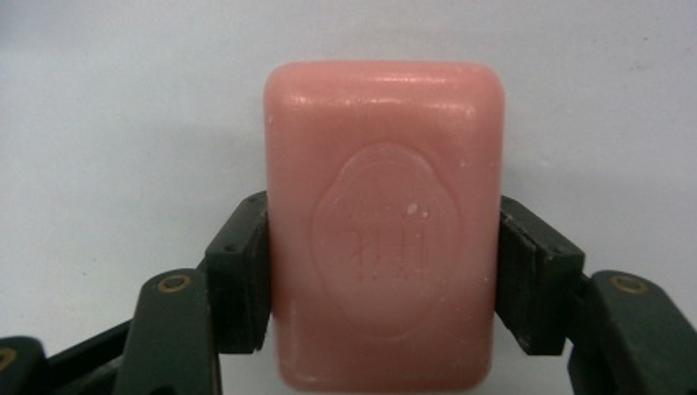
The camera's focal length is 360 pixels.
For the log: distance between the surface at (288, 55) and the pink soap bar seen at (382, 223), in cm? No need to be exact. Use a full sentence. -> A string stretched from the surface at (288, 55) to the pink soap bar seen at (382, 223) would measure 6 centimetres.
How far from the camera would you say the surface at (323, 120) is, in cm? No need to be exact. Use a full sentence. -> The surface at (323, 120) appears at a camera distance of 7 centimetres.
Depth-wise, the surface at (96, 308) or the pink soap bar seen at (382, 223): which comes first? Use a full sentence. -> In this photo, of the surface at (96, 308) and the pink soap bar seen at (382, 223), the one closer to the camera is the pink soap bar seen at (382, 223).
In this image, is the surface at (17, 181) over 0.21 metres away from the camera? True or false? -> false
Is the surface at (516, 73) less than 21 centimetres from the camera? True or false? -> true
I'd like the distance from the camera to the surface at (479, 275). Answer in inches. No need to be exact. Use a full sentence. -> Relative to the camera, the surface at (479, 275) sits at a depth of 3 inches.
